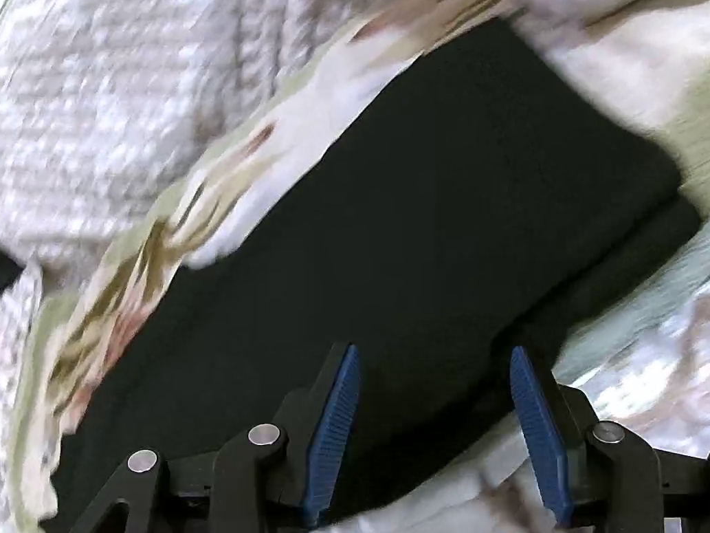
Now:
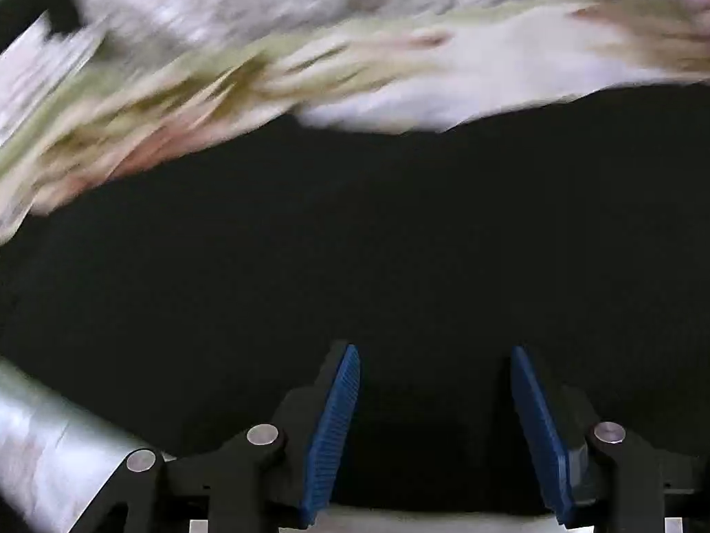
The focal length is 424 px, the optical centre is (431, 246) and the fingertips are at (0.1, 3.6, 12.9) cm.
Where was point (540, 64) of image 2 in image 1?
[334, 107]
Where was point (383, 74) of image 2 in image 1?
[238, 188]
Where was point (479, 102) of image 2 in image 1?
[300, 174]
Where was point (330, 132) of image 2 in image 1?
[218, 261]
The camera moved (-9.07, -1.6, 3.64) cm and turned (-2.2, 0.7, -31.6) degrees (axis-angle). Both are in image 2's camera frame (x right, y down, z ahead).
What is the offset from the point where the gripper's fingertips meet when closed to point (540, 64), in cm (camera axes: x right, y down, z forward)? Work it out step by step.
Same point in image 1: (334, 107)
Lens distortion: too large to triangulate
Estimated depth ~ 29.1 cm
Right of the camera ~ 8.2 cm
Down from the camera ~ -13.6 cm
Offset = (right, down, depth) - fingertips = (8.2, -13.6, 29.1) - (0.1, 3.6, 12.9) = (8.1, -17.2, 16.2) cm
Between the fingers? no
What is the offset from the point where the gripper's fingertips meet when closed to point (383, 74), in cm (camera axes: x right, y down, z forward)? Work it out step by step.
Same point in image 1: (238, 188)
Lens distortion: too large to triangulate
Estimated depth ~ 31.8 cm
Right of the camera ~ -3.8 cm
Down from the camera ~ -13.7 cm
Offset = (right, down, depth) - fingertips = (-3.8, -13.7, 31.8) - (0.1, 3.6, 12.9) = (-3.9, -17.3, 18.9) cm
Between the fingers? no
